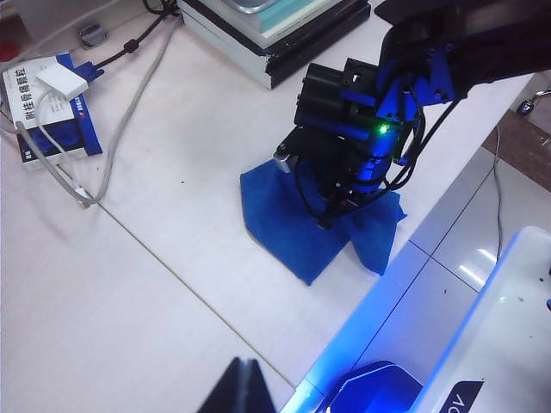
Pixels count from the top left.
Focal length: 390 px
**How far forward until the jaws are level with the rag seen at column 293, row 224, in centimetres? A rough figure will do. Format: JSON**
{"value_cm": 39}

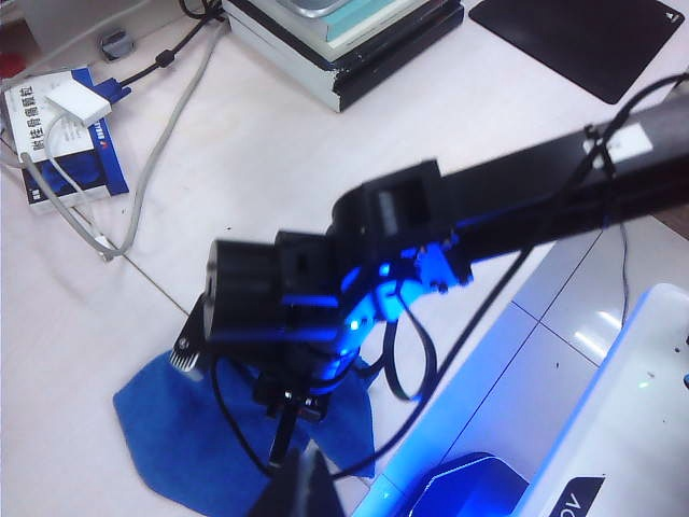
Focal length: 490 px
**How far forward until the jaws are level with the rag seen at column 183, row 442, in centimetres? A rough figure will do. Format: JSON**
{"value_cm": 24}

